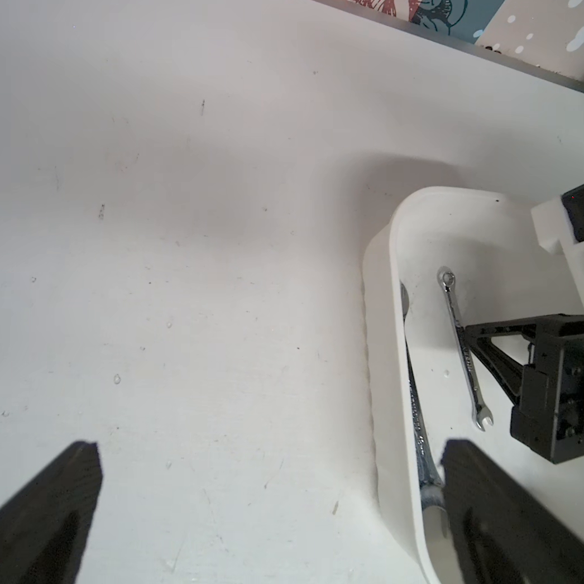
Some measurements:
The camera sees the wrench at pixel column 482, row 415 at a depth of 304 mm.
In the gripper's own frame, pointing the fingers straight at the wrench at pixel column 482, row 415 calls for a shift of 169 mm right and 166 mm down.
